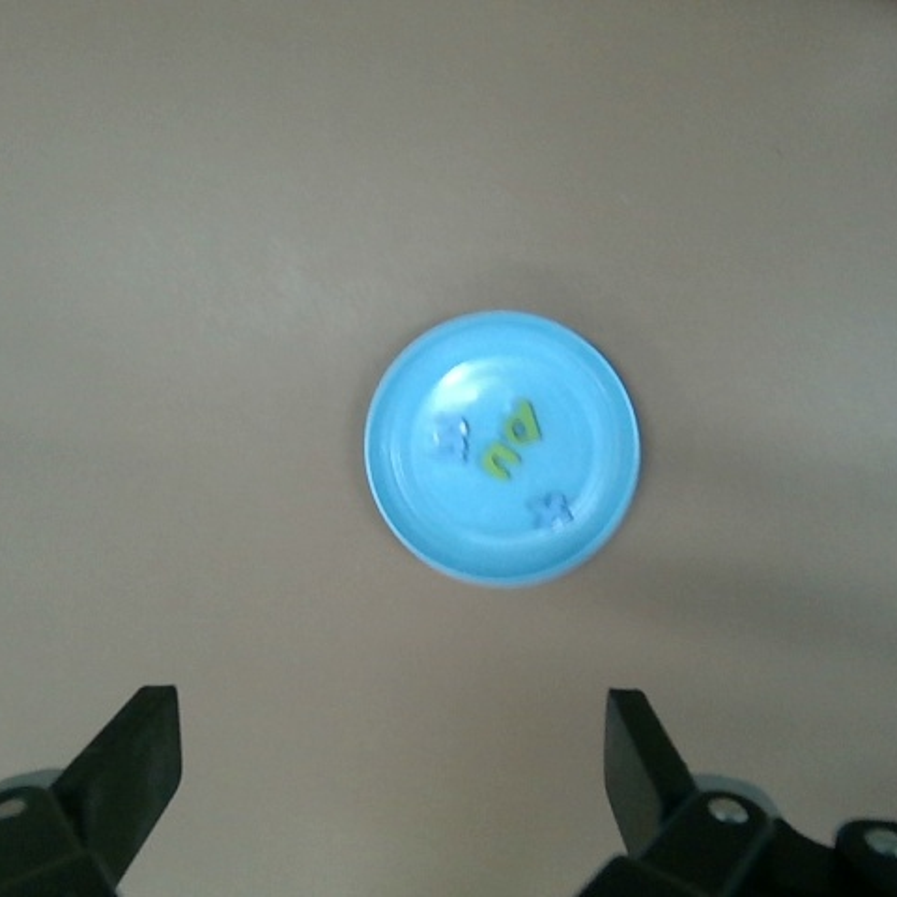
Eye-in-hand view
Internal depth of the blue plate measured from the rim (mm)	17mm
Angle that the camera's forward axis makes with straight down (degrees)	8°
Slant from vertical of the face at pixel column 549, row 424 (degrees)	89°
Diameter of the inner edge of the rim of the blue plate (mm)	189mm
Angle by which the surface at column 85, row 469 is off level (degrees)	0°
